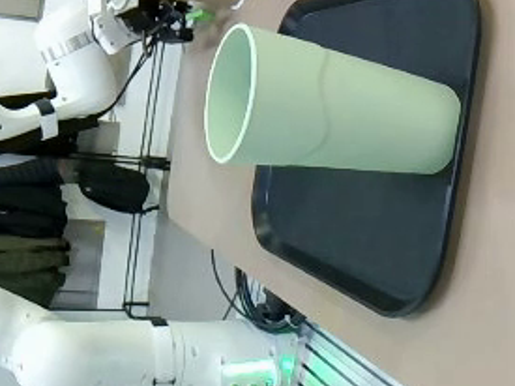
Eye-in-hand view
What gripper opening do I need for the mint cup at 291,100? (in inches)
2.8
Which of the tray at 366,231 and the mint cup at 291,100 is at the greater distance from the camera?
tray
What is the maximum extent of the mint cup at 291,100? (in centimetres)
17.1
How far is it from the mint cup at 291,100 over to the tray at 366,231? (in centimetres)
19.7
